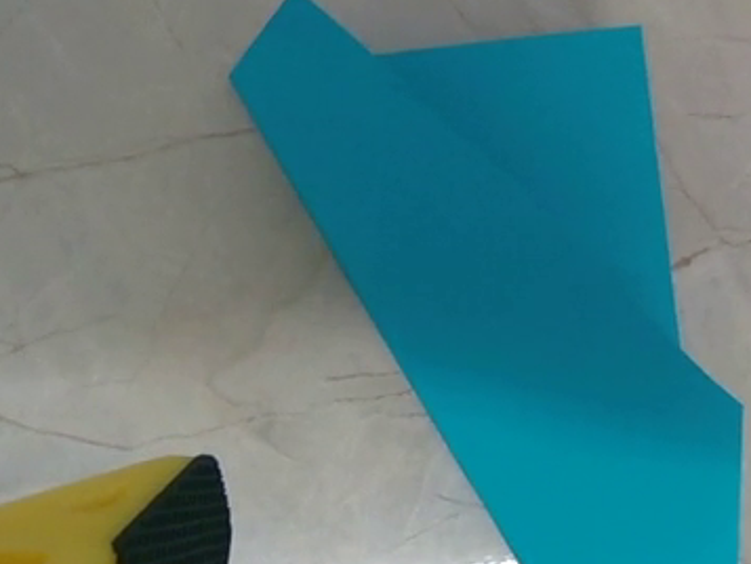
The teal paper sheet at (480,182) is the target. How far do I shift sideways and vertically to align? Left by 0.2 cm / up by 0.7 cm
How much more forward travel do the fingers need to be level with the teal paper sheet at (480,182)? Roughly 6.8 cm
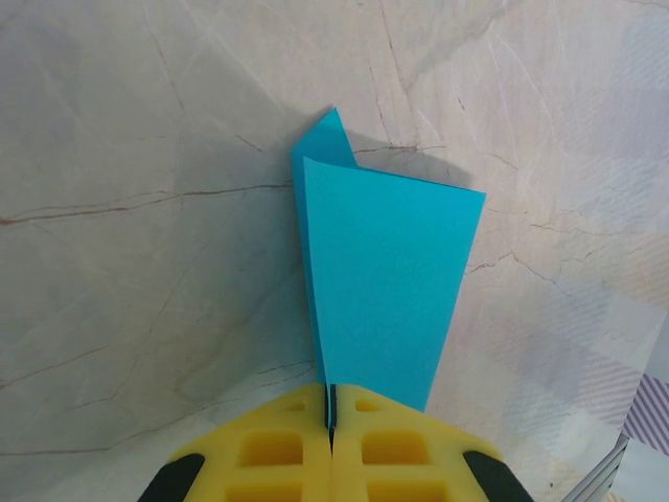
The teal paper sheet at (389,237) is the target. How far do I shift sideways and vertically to align? Right by 1.6 cm / up by 2.5 cm
How much more forward travel do the fingers need to be level with the teal paper sheet at (389,237)? Roughly 3.7 cm
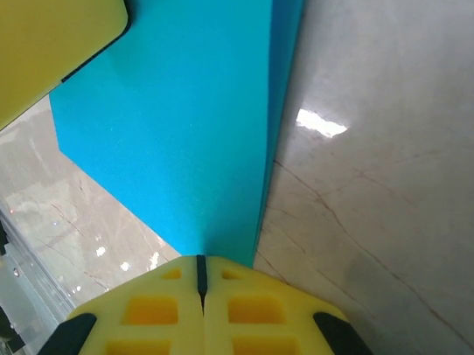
The teal paper sheet at (169,119) is the target. How far do I shift sideways and vertically to align? Left by 0.8 cm / up by 4.3 cm
How much more forward travel do the fingers need to be level with the teal paper sheet at (169,119)? Roughly 0.6 cm
